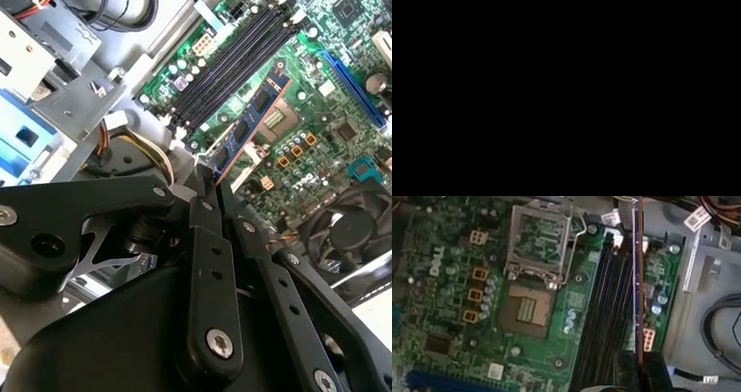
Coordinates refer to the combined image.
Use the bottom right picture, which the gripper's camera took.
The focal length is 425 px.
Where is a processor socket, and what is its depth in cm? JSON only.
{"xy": [534, 291], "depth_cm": 35.9}
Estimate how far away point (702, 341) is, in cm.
37.5
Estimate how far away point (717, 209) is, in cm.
33.0
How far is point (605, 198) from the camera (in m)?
0.37
